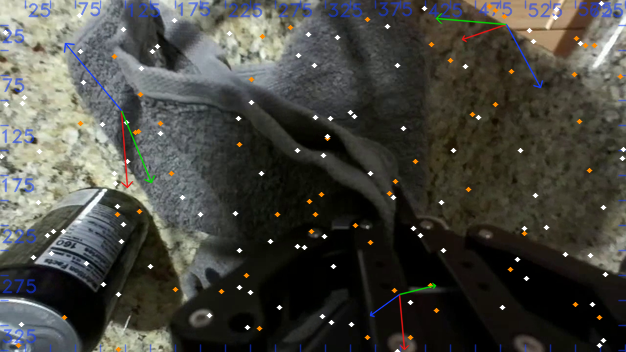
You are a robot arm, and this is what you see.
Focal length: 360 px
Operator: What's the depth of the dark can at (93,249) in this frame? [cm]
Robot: 19.5 cm
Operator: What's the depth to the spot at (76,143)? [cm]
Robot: 25.1 cm
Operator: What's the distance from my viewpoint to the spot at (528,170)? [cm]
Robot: 33.4 cm
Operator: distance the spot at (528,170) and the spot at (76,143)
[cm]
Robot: 37.5 cm
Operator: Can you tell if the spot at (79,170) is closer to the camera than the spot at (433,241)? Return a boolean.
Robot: false
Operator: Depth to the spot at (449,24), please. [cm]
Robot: 27.4 cm
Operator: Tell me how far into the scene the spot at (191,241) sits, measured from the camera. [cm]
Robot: 29.3 cm
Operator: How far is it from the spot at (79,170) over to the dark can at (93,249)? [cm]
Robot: 9.1 cm
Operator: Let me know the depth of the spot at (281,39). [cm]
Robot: 25.4 cm
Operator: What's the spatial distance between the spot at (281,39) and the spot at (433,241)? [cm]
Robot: 19.1 cm
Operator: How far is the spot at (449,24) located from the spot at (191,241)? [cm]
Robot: 26.6 cm
